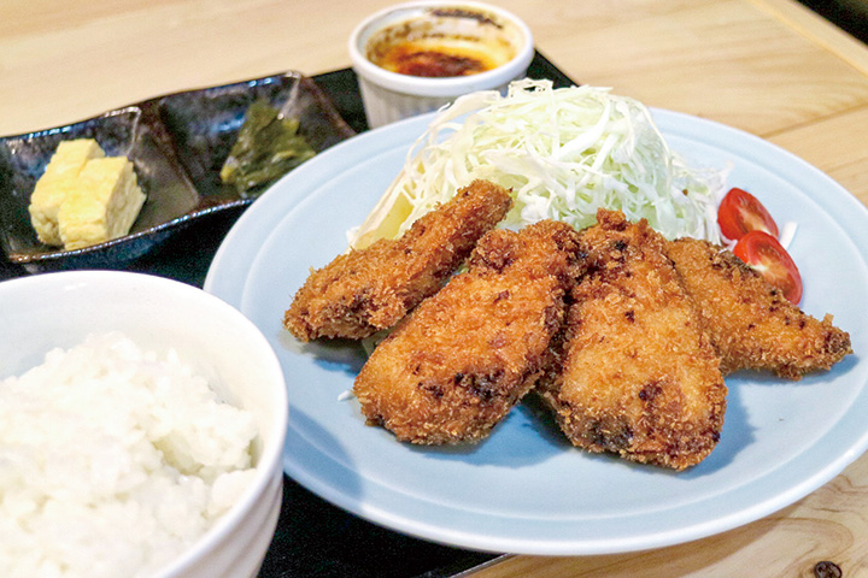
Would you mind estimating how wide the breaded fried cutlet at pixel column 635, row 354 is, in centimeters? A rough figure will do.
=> ~5cm
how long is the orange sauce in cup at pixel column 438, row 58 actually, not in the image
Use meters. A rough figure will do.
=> ~0.06m
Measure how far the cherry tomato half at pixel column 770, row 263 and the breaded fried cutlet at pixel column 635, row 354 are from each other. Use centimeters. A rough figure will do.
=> ~7cm
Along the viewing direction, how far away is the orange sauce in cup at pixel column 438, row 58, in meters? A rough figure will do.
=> ~0.47m
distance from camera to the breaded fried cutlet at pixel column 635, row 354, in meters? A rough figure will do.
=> ~0.31m
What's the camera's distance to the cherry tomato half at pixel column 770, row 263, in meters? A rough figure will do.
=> ~0.36m
